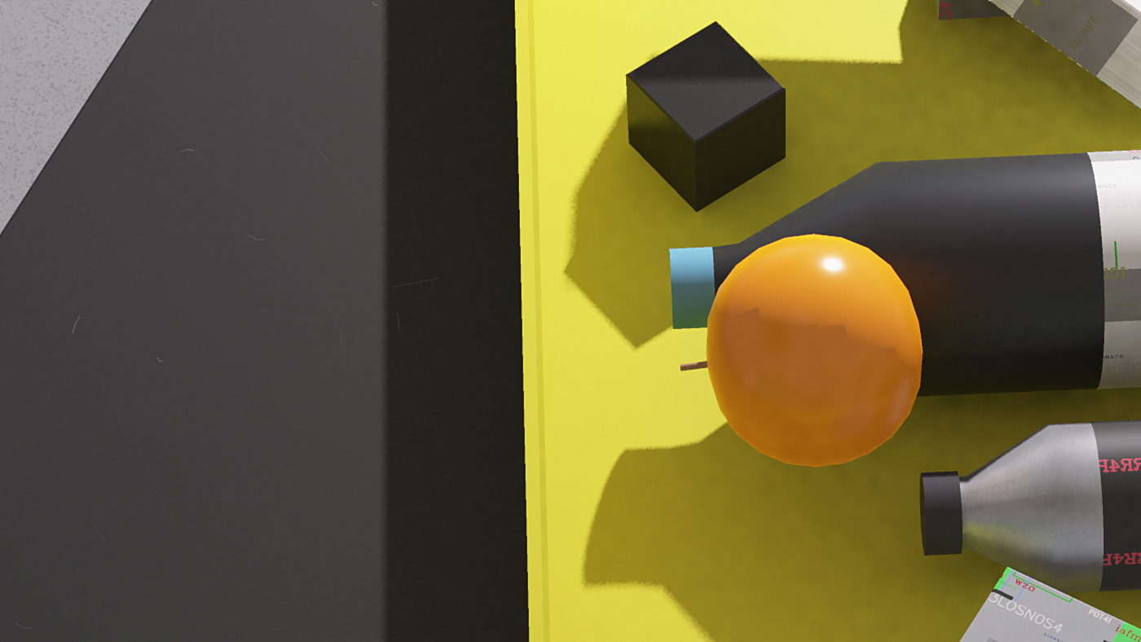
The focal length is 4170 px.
Q: Work out how far the cube at [706, 116] is from the camera's viewpoint.
A. 1.6 m
B. 3.9 m
C. 1.0 m
D. 2.5 m
A: A.
Q: Work out how far the bottle at [983, 265] is from the camera's viewpoint.
A. 2.8 m
B. 0.8 m
C. 1.5 m
D. 5.3 m
A: C.
Q: Work out how far the spot at pixel [648, 146] is from the camera's viewpoint.
A. 2.4 m
B. 1.6 m
C. 1.1 m
D. 0.8 m
A: B.
Q: Work out how far the spot at pixel [605, 404] is from the camera's viewpoint.
A. 0.9 m
B. 0.5 m
C. 1.6 m
A: C.
Q: Work out how far the spot at pixel [934, 175] is from the camera's viewpoint.
A. 0.9 m
B. 1.5 m
A: B.
